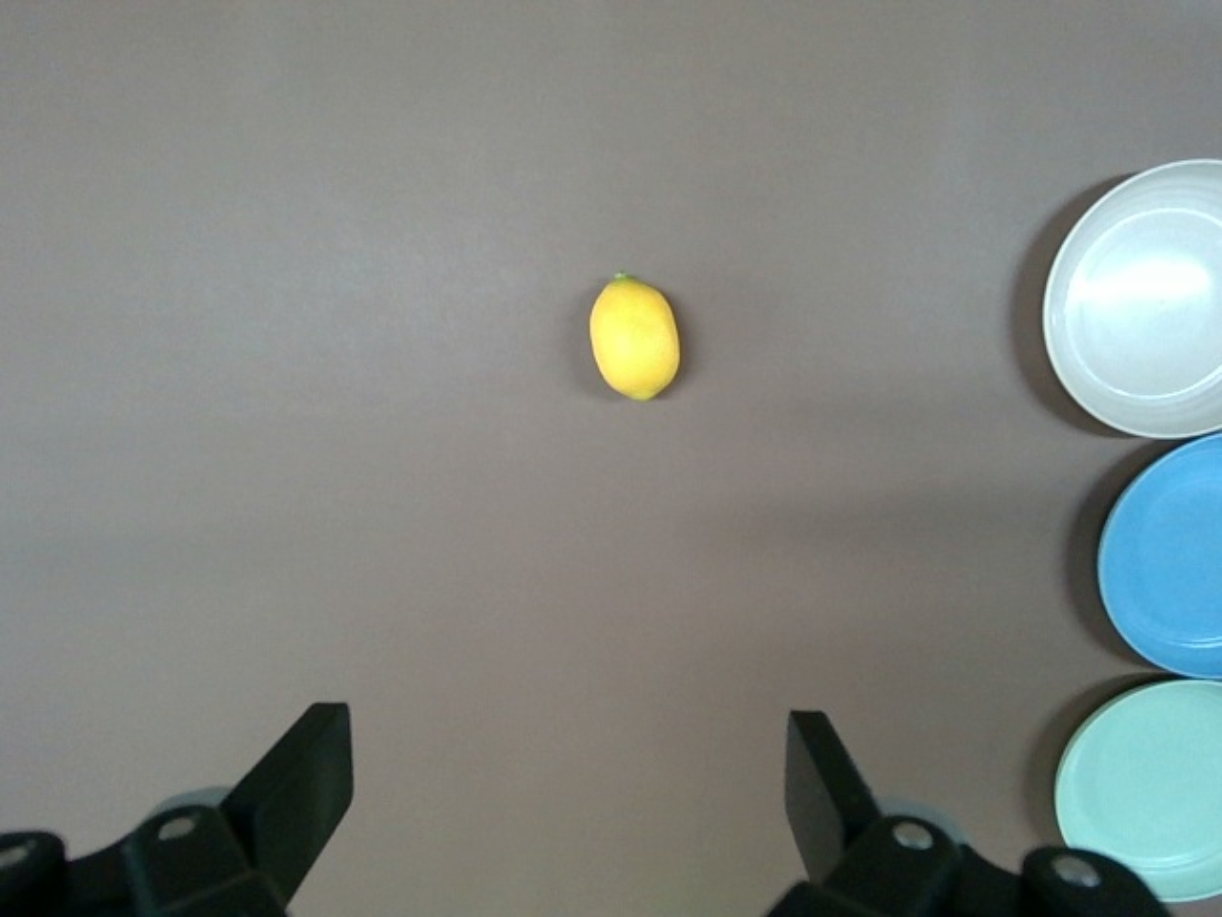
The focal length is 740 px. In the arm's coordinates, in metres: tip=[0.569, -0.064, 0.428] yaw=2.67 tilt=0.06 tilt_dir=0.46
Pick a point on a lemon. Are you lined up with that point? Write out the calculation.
Lemon: at (634, 335)
Going straight down, the gripper lands at: (623, 471)
Gap right in the image: about 0.011 m
Gap up in the image: about 0.104 m
Image right, in the arm's axes = (cos(yaw), sin(yaw)) = (cos(2.67), sin(2.67)) = (-0.891, 0.454)
Image up, in the arm's axes = (-sin(yaw), cos(yaw)) = (-0.454, -0.891)
Move = gap right * image right + gap up * image up = 0.011 * (-0.891, 0.454) + 0.104 * (-0.454, -0.891) = (-0.057, -0.088) m
New position = tip + move = (0.569, -0.064) + (-0.057, -0.088) = (0.512, -0.152) m
Length of the move = sqrt((-0.057)^2 + (-0.088)^2) = 0.105 m
Lined up (within 0.02 m)? 0.105 >= 0.02, so no
